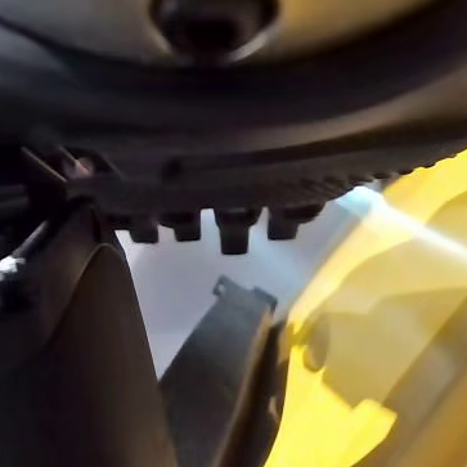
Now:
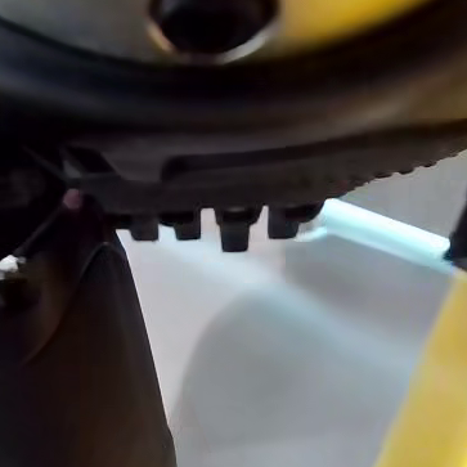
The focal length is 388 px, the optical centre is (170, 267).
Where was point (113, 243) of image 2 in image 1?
on the gripper
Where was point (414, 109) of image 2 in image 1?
on the gripper
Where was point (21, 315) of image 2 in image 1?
on the gripper
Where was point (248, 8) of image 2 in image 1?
on the gripper
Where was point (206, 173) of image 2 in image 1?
on the gripper
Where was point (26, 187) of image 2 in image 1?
on the gripper
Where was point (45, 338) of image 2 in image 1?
on the gripper
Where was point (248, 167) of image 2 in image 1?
on the gripper
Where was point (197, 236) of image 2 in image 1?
on the gripper
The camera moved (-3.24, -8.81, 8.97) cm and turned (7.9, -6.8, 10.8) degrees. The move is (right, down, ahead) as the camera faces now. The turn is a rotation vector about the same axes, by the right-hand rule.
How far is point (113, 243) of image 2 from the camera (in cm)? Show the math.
Same point in image 1: it moves with the camera, so can't triangulate
Depth ≈ 6.4 cm
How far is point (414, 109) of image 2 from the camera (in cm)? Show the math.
Same point in image 1: it moves with the camera, so can't triangulate
Depth ≈ 5.3 cm
